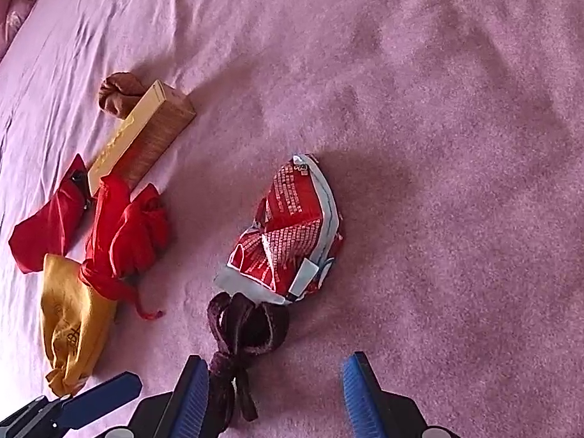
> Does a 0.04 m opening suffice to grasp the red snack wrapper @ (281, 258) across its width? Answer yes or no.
No.
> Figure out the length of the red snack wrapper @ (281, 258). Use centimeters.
Approximately 8.5 cm.
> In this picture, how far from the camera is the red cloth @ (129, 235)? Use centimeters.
Approximately 28.0 cm.
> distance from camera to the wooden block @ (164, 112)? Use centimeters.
Approximately 30.4 cm.
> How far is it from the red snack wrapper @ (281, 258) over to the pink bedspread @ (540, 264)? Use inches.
Approximately 5.6 in.
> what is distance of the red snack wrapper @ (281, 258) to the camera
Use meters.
Approximately 0.223 m.
